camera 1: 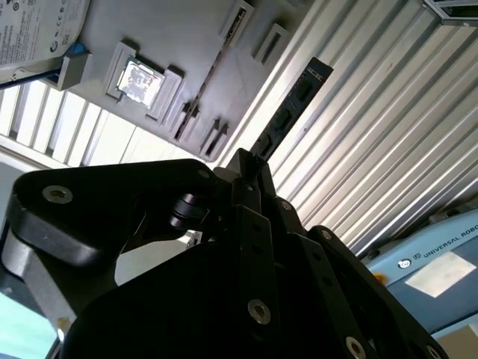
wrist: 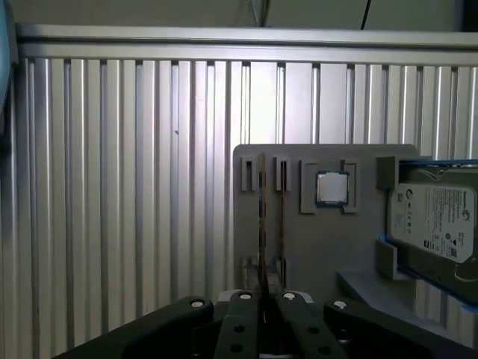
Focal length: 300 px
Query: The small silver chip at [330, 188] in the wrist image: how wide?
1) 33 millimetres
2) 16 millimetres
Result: 1
